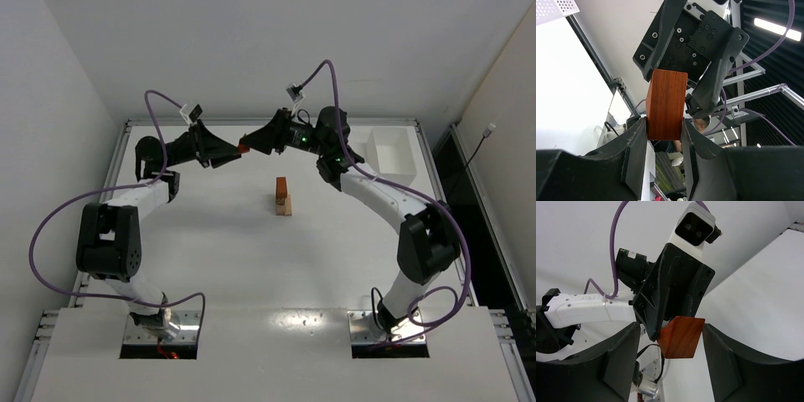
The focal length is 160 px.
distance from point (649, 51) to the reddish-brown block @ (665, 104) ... 0.081 m.
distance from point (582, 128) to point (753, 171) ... 0.601 m.
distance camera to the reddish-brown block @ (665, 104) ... 0.141 m.
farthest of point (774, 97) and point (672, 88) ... Point (774, 97).
